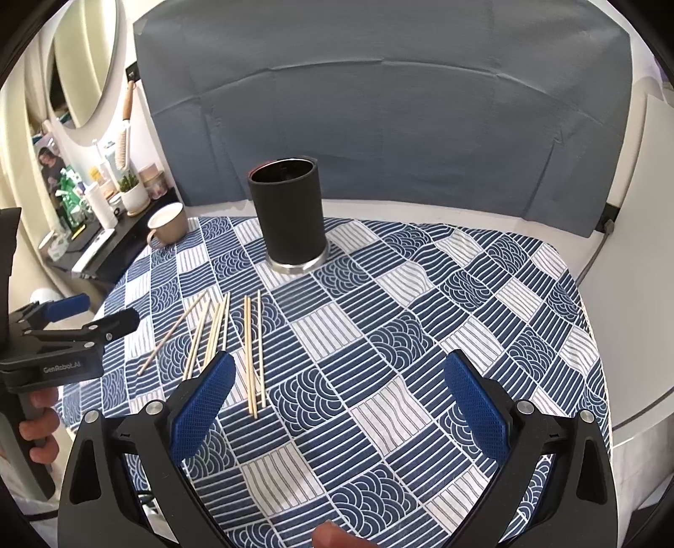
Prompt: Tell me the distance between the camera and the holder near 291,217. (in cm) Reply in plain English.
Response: 36.2 centimetres.

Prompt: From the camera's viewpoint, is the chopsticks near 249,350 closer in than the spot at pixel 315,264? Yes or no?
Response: Yes

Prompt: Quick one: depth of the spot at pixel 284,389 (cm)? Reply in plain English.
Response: 29.4 centimetres from the camera.

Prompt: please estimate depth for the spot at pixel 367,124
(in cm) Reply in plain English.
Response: The spot at pixel 367,124 sits about 42.5 centimetres away.

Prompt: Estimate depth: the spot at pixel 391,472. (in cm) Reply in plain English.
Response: Roughly 21.5 centimetres from the viewpoint.

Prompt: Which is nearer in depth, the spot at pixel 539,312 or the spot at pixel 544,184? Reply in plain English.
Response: The spot at pixel 539,312 is in front.

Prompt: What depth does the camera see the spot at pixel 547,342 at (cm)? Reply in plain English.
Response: Close to 29.1 centimetres.

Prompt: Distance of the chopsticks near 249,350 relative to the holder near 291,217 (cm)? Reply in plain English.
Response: Roughly 19.5 centimetres in a straight line.

